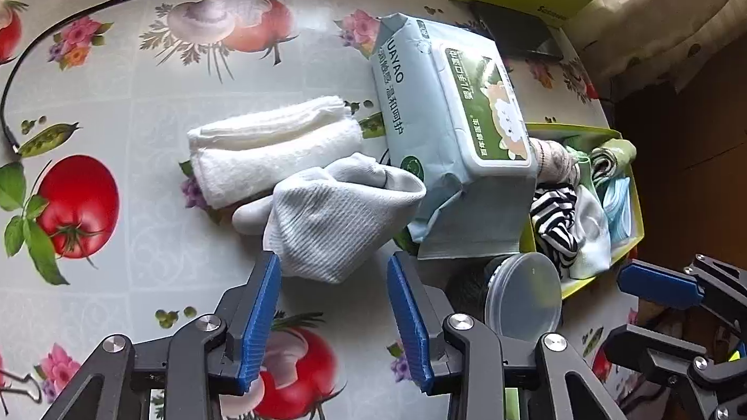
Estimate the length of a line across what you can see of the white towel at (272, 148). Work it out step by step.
Physical size ≈ 10.4 cm
Edge pixels: (194, 172), (357, 123)
Size in the image = √((357 - 194)² + (172 - 123)²) = 170 px
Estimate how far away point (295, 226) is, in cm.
16.2
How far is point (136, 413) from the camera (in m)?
0.052
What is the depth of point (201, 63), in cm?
21.0
